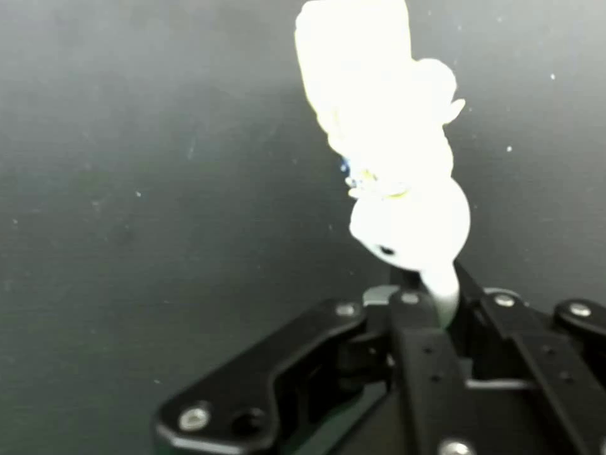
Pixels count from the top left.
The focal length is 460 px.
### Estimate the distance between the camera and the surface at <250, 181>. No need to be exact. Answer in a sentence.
From the viewpoint of this photo, the surface at <250, 181> is 0.19 m away.

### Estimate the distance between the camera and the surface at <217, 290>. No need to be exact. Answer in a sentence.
From the viewpoint of this photo, the surface at <217, 290> is 0.21 m away.

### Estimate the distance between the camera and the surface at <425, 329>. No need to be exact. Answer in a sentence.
From the viewpoint of this photo, the surface at <425, 329> is 0.10 m away.

